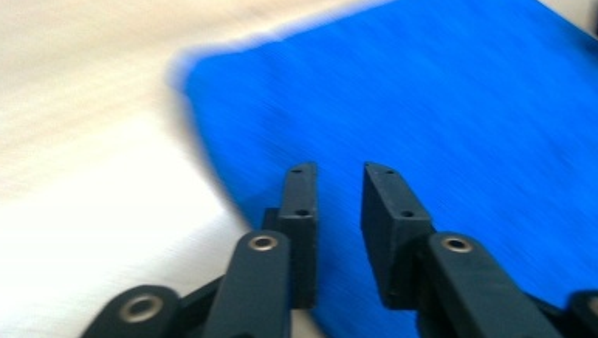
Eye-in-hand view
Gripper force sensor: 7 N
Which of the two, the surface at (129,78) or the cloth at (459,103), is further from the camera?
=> the cloth at (459,103)
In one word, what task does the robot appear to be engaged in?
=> Folding
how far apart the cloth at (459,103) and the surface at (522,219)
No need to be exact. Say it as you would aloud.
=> seven centimetres
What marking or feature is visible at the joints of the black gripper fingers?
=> Round metallic fasteners
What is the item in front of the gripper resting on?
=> The blue cloth is lying on a pale, light-coloured surface.
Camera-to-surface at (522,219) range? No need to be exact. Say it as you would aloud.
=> fifteen centimetres
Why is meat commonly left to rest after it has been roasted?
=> Resting allows the juices to redistribute, so that the meat remains moist when it is carved.
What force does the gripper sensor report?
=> The gripper force sensor reports 7 N.
